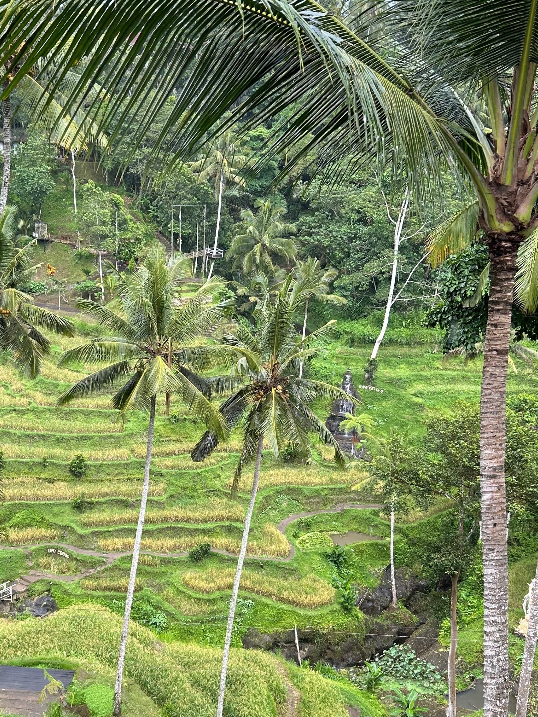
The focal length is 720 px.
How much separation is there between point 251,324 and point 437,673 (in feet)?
77.8

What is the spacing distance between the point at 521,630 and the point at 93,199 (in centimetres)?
3574

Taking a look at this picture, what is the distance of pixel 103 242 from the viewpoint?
137 feet

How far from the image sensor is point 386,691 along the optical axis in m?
19.7

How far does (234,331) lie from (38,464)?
48.4 feet

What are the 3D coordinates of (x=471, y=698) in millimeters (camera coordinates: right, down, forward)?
(5876, 9900, 20778)

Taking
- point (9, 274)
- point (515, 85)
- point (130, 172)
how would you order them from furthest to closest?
point (130, 172) > point (9, 274) > point (515, 85)

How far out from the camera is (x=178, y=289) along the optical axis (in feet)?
54.2

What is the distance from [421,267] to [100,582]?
29203 mm

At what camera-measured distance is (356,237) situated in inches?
1785

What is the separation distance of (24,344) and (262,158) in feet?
49.3

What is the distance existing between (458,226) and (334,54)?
6.89 m

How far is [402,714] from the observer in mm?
18568

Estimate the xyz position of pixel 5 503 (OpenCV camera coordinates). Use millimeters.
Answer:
(-9172, 5048, 24483)

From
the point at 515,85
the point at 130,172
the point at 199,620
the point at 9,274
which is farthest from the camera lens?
the point at 130,172

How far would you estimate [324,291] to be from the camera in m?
39.8

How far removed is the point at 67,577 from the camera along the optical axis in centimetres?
2197

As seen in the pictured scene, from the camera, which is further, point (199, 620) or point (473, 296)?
point (199, 620)

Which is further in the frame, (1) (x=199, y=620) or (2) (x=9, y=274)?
(1) (x=199, y=620)

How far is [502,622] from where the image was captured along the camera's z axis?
4114mm

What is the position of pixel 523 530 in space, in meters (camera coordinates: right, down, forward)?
(6.71, 4.56, 19.23)

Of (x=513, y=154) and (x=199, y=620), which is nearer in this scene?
(x=513, y=154)

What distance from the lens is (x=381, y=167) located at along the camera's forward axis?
11.4ft
